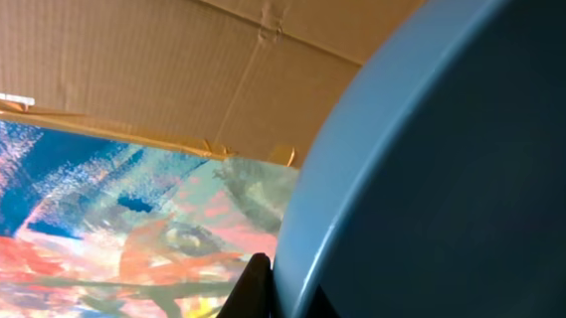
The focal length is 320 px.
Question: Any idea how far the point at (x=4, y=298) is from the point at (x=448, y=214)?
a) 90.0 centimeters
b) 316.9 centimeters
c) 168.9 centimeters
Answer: a)

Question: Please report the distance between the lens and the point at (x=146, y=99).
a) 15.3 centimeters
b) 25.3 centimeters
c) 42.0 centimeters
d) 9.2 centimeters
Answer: c)

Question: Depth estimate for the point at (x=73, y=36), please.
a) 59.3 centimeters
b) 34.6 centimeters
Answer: b)

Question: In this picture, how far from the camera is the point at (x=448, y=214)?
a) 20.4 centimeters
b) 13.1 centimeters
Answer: b)

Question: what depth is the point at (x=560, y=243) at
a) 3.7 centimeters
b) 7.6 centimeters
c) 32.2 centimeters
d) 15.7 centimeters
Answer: d)

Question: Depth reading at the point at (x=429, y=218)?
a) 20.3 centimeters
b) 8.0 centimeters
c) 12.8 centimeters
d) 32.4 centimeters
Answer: c)

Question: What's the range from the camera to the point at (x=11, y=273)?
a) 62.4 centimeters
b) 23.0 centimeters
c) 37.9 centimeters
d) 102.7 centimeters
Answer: a)

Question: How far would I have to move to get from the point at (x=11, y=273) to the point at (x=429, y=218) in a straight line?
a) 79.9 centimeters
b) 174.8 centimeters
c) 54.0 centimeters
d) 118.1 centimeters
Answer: a)

